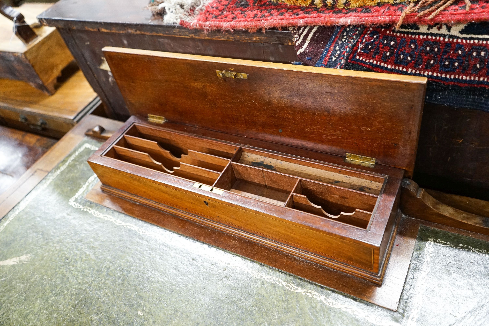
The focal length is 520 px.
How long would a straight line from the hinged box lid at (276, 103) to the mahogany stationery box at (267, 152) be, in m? roughly 0.100 meters
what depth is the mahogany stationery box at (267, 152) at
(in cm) 95.9 centimeters from the camera.
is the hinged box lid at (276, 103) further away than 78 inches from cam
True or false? False.
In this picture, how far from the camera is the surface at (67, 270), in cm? Roughly 97.4 centimeters.
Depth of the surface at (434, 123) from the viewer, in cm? That's 87.5 centimeters.
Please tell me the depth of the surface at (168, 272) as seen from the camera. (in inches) 36.9 inches.
